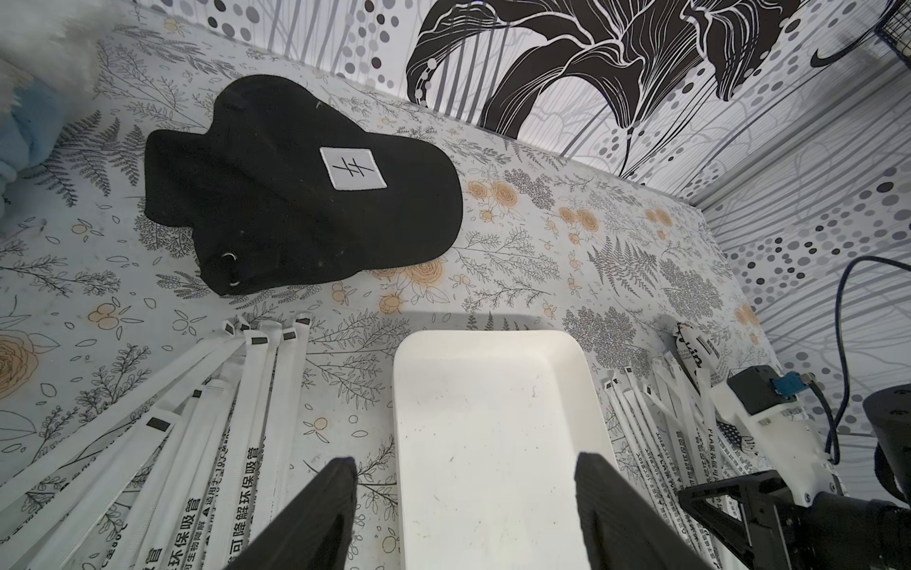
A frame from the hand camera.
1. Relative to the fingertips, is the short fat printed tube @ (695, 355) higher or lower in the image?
Higher.
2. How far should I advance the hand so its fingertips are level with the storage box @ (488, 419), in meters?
~0.135m.
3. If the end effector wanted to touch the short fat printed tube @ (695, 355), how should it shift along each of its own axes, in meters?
0.297m to the right, 0.166m down, 0.261m forward.
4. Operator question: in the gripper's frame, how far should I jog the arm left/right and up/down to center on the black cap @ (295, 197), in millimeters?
112mm to the left, 40mm up.
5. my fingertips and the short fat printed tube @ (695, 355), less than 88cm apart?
Yes.
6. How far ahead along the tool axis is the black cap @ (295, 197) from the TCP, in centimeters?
~15.9cm.
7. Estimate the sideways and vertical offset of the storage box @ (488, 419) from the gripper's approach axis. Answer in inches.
1.0in to the right, 5.2in down.
